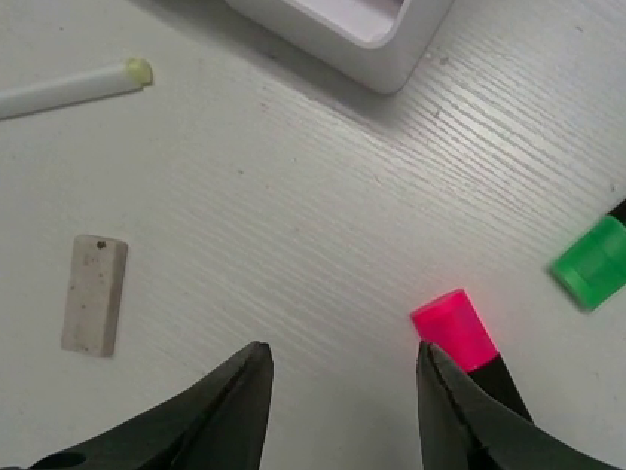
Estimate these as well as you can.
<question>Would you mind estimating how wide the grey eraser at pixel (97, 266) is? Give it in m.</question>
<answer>0.023 metres</answer>
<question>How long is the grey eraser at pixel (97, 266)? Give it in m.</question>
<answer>0.054 metres</answer>
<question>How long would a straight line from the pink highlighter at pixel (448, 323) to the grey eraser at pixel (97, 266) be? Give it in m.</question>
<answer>0.160 metres</answer>
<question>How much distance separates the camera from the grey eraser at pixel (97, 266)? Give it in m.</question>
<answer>0.264 metres</answer>
